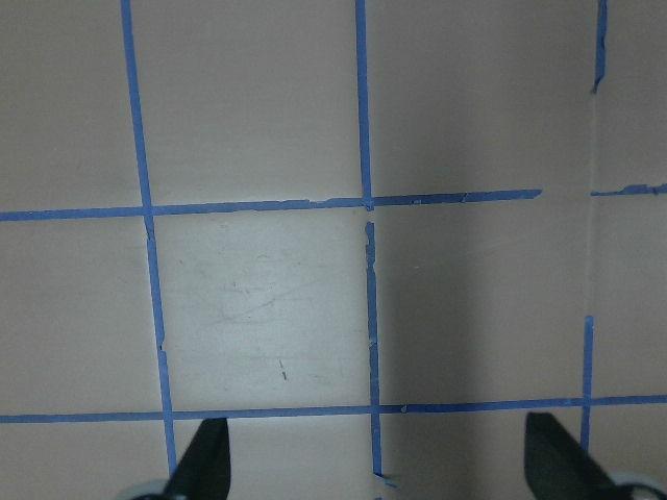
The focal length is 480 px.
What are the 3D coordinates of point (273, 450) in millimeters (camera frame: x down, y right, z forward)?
(234, -74, 568)

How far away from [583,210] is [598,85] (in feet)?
0.426

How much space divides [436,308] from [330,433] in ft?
0.628

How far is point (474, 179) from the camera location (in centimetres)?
51.7

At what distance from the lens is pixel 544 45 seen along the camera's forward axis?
1.623ft

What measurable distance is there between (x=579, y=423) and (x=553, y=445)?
50.8cm

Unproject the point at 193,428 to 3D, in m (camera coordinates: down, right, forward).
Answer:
(0.207, -0.167, 0.566)

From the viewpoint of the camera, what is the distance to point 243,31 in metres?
0.498

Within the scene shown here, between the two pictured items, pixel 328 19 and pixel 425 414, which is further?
pixel 425 414

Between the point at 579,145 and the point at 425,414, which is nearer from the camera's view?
the point at 579,145

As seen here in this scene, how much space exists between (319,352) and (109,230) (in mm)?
269

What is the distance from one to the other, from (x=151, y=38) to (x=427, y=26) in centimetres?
28.5

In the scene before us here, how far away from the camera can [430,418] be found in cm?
55.9

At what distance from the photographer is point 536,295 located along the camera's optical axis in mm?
535

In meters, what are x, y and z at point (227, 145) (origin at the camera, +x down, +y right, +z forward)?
(-0.114, -0.116, 0.516)

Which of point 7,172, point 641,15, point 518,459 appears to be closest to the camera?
point 641,15

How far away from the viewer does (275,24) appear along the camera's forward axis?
1.629ft

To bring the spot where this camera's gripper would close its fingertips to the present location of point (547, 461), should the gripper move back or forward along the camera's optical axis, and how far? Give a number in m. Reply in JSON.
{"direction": "back", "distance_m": 0.030}

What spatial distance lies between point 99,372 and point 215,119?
318mm

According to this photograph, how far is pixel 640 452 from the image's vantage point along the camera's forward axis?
56.1 cm

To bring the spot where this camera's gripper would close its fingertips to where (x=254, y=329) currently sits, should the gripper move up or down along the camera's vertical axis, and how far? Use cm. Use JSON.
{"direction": "down", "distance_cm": 3.1}

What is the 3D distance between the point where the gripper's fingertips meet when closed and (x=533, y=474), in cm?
5.0

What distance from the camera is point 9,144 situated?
0.519m

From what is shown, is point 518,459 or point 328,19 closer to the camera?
point 328,19

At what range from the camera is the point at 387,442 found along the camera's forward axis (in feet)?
1.851

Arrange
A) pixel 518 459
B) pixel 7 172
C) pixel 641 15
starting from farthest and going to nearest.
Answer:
pixel 518 459 → pixel 7 172 → pixel 641 15

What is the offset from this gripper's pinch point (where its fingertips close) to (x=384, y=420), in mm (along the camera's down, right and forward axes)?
(138, 43, 400)
